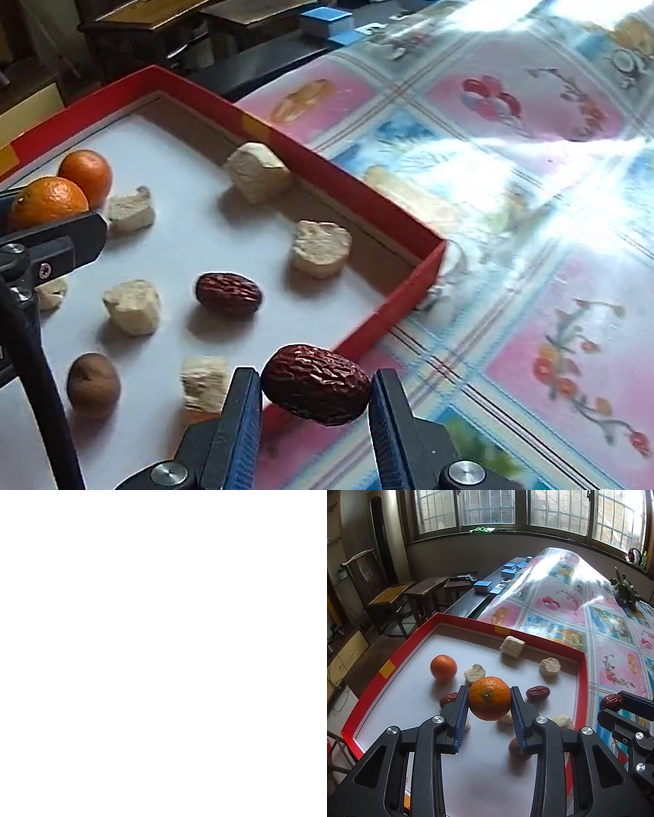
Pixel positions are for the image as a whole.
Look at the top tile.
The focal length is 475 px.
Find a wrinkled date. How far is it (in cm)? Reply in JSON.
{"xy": [315, 393], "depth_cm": 11.6}
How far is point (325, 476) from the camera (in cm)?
16.9
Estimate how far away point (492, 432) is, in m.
0.175
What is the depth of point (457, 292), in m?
0.221
